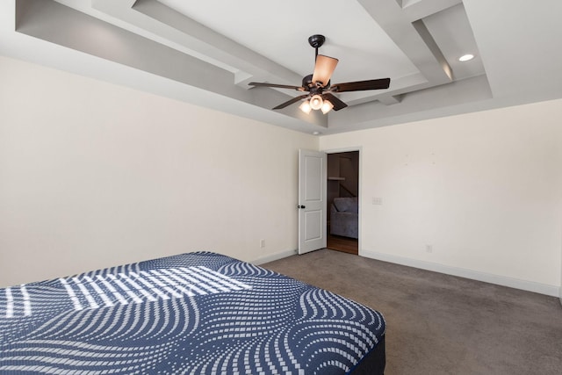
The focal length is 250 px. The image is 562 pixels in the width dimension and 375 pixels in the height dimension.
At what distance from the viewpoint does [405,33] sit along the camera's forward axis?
2.09 m

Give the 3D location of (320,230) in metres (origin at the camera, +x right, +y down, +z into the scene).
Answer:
(0.79, 0.87, 5.15)

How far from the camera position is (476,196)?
358cm

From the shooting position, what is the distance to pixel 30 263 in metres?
2.30

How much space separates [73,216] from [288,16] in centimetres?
274

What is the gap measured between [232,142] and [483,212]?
12.2 ft

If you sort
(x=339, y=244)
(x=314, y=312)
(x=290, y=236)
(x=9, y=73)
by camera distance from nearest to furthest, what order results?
(x=314, y=312), (x=9, y=73), (x=290, y=236), (x=339, y=244)

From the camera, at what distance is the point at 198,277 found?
1733 millimetres

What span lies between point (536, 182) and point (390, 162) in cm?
182

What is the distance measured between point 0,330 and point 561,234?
4.96 m

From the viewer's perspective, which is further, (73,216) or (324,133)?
(324,133)

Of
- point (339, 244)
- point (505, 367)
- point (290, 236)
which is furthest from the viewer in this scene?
point (339, 244)

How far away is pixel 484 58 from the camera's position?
2.15 m

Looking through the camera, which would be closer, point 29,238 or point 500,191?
point 29,238

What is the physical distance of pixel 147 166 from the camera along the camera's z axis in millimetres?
2984

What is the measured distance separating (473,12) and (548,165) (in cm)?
268

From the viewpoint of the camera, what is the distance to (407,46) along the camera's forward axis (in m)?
2.29

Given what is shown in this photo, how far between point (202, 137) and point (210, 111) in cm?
40

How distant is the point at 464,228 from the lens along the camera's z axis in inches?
145

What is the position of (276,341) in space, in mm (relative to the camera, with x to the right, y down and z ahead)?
(-20, 627, 1035)

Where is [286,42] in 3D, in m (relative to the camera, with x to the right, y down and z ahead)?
(0.06, -1.42, 2.48)

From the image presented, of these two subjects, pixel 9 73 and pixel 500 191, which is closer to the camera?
pixel 9 73

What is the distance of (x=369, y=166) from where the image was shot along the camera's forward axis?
4.67m
